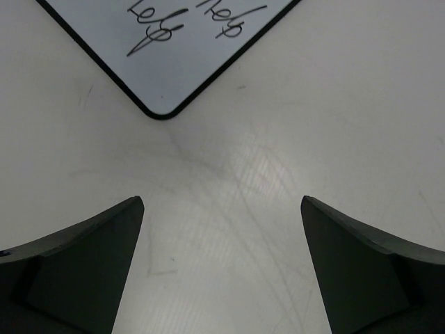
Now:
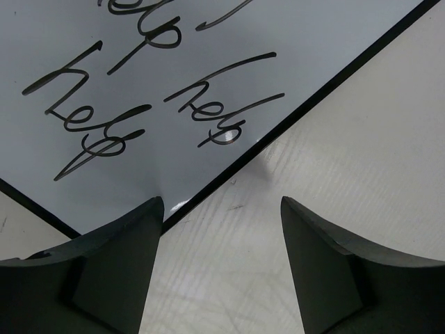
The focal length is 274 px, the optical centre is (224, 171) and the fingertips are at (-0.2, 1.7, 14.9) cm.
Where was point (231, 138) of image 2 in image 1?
[236, 33]
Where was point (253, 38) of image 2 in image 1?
out of view
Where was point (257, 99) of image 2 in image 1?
[251, 8]
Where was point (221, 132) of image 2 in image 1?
[229, 29]
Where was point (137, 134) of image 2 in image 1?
[179, 27]
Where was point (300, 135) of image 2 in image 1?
[277, 35]
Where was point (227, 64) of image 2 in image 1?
out of view
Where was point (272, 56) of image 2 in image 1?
out of view
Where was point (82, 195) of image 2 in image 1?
[143, 68]
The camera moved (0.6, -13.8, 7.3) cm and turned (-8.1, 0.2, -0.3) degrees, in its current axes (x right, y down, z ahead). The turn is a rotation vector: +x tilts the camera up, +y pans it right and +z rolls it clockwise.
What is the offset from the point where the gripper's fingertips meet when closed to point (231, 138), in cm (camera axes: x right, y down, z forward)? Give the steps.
Same point in image 1: (236, 33)
Lens distortion: small
Corrected for the turn = (236, 33) rotated by (8.1, -0.2, 0.3) degrees = (237, -20)
Disparity in y = -20 - 138 = -158 px
Pixels from centre = -20 - 171 = -191 px
Depth = (focal length * move down - pixels from centre * move ahead) / disparity = (274 * (-13.8) - (-191) * 7.3) / (-158) = (-3781.2 - (-1394.3)) / (-158) = -2386.9 / (-158) = 15.1 cm
Right of the camera = (x - centre x) * depth / focal length = (231 - 224) * 15.1 / 274 = 0.4 cm
Down from the camera = (y - centre y) * depth / focal length = (138 - 171) * 15.1 / 274 = -1.8 cm
Offset = (right, down, depth) - fingertips = (0.4, -1.8, 15.1) - (-0.2, 1.7, 14.9) = (0.6, -3.5, 0.2) cm
Would the fingertips close on that exact spot? no
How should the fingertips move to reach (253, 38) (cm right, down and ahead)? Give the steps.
Same point in image 1: out of view, so can't triangulate
Depth ≈ 13.3 cm
Right of the camera = (x - centre x) * depth / focal length = (253 - 224) * 13.3 / 274 = 1.4 cm
Down from the camera = (y - centre y) * depth / focal length = (38 - 171) * 13.3 / 274 = -6.5 cm
Offset = (right, down, depth) - fingertips = (1.4, -6.5, 13.3) - (-0.2, 1.7, 14.9) = (1.6, -8.2, -1.6) cm
Would the fingertips close on that exact spot? no
